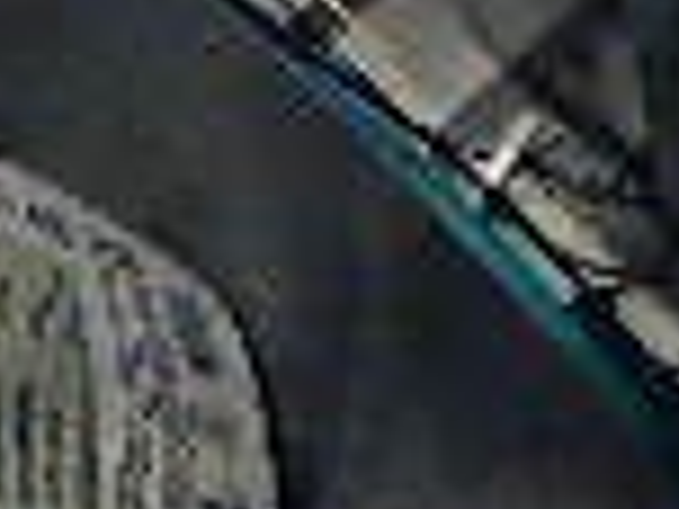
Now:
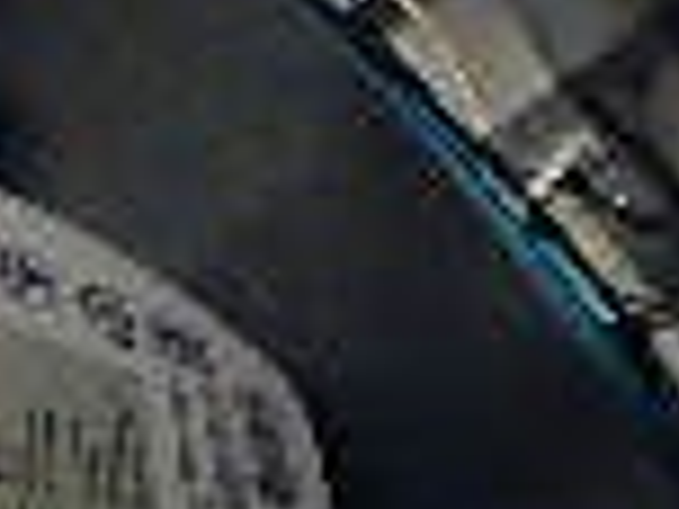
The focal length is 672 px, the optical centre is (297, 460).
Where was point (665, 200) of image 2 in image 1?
[618, 171]
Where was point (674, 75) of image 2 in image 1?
[618, 50]
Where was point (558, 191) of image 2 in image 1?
[514, 175]
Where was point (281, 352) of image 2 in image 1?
[208, 272]
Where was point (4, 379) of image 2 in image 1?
out of view
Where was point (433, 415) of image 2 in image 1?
[331, 301]
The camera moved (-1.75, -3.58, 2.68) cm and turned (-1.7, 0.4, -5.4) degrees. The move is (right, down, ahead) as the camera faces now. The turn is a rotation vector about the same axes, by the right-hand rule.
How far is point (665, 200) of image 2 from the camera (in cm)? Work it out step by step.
Match in image 1: (618, 171)
Lens distortion: too large to triangulate
Depth ≈ 78.7 cm
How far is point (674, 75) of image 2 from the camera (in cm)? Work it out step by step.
Match in image 1: (618, 50)
Lens distortion: too large to triangulate
Depth ≈ 75.9 cm
